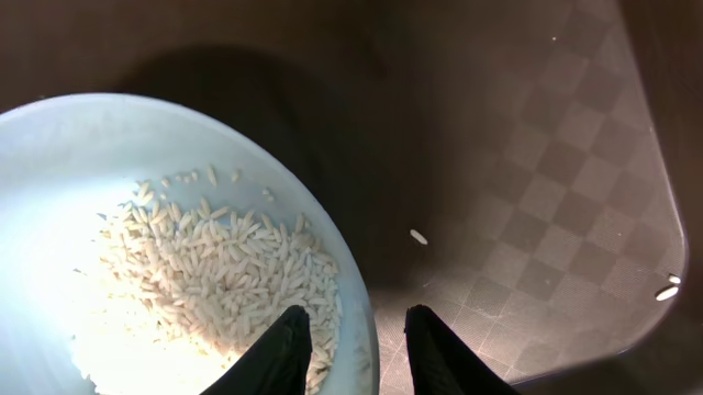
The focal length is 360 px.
(1) Is the bowl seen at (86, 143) sitting left or right of the fingertips?
[A] right
[B] left
Solution: B
(2) What's the image-vertical offset of the bowl from the gripper's line in the wrist camera?
[A] 44 millimetres up
[B] 44 millimetres down
Solution: A
(3) How far ahead of the fingertips, along the approach axis, is the bowl?
[A] 19 millimetres
[B] 91 millimetres
[C] 54 millimetres
[D] 32 millimetres
Solution: A
